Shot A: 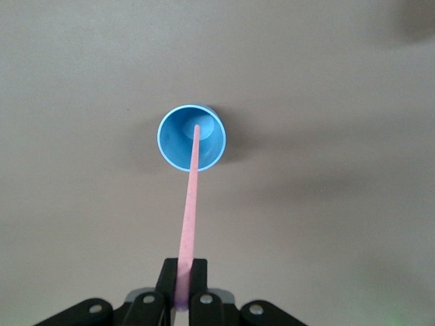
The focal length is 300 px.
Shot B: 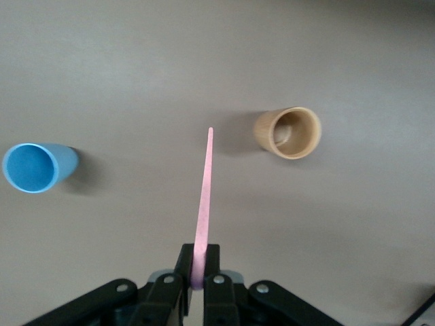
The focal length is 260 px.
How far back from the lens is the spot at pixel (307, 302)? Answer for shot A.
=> 54.5 cm
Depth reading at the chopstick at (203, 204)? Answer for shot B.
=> 17.9 cm
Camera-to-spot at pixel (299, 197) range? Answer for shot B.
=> 56.0 cm
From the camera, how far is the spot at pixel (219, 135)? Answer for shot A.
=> 37.9 cm
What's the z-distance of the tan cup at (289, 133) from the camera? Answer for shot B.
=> 52.2 cm
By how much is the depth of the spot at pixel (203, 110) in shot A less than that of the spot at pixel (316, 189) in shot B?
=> 13.3 cm
